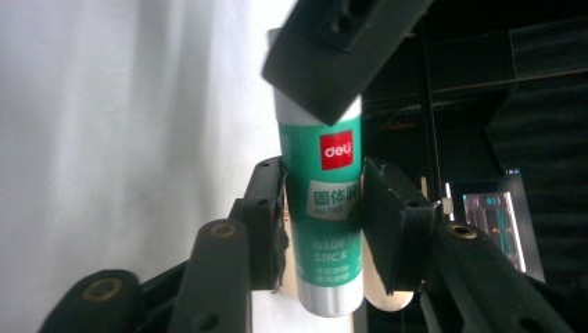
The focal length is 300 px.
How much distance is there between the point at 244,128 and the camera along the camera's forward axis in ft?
0.691

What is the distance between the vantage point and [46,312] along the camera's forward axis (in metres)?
0.095

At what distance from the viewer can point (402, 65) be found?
142.9 cm

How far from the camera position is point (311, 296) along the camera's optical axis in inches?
4.00

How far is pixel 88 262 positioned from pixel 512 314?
0.124 m

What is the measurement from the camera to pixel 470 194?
1.538 metres

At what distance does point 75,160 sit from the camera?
0.106m

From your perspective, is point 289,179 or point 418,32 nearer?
point 289,179

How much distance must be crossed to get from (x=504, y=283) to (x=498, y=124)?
225.4cm

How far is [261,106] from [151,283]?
0.611 feet

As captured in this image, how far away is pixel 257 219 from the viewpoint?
7.3cm

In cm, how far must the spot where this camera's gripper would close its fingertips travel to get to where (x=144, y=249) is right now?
8.0

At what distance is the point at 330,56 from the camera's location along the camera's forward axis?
66 millimetres

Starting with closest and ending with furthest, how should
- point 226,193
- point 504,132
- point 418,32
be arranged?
point 226,193
point 418,32
point 504,132

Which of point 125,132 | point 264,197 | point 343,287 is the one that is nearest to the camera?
point 264,197

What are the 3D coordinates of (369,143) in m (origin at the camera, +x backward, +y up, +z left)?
(-2.031, 0.151, -0.511)

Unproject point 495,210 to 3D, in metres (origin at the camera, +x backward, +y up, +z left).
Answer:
(-1.494, -0.220, -1.009)

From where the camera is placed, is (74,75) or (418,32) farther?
(418,32)

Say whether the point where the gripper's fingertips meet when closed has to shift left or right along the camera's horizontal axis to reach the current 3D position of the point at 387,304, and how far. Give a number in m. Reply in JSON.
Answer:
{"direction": "right", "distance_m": 0.054}

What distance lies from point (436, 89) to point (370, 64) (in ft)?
5.008

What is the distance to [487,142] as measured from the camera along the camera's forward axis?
1748 millimetres

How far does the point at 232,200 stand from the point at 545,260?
2224 mm

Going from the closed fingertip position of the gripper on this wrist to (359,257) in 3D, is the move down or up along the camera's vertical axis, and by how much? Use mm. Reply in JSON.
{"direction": "down", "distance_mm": 24}

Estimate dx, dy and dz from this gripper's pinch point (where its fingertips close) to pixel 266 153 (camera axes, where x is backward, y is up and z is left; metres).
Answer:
(-0.125, 0.017, 0.030)

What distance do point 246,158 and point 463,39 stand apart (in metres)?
1.613

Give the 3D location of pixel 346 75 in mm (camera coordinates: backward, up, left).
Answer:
(-67, 20, -12)
